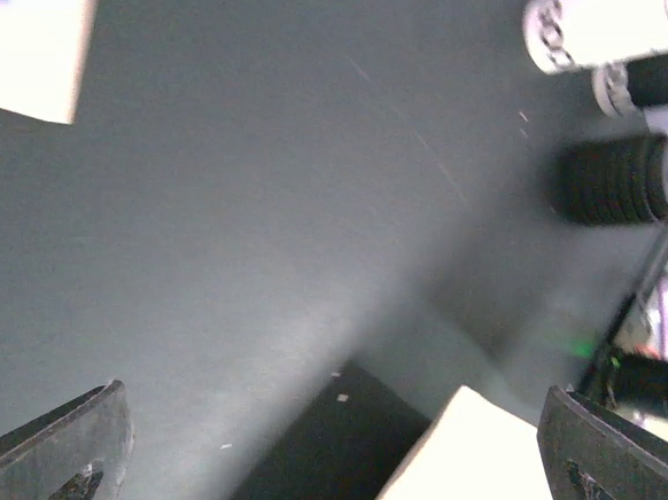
Input: Find the distance between point column 64, row 93 and the camera.
a) 35.6 cm
b) 19.5 cm
Output: b) 19.5 cm
Input: distance camera point column 618, row 8
a) 32.6 cm
b) 21.5 cm
Output: a) 32.6 cm
Input: between point column 177, row 169 and point column 546, row 270 which is further from camera
a) point column 546, row 270
b) point column 177, row 169
Output: a) point column 546, row 270
Input: Determine whether point column 380, row 452 is positioned farther from the camera than point column 136, row 335.
a) No
b) Yes
Output: b) Yes
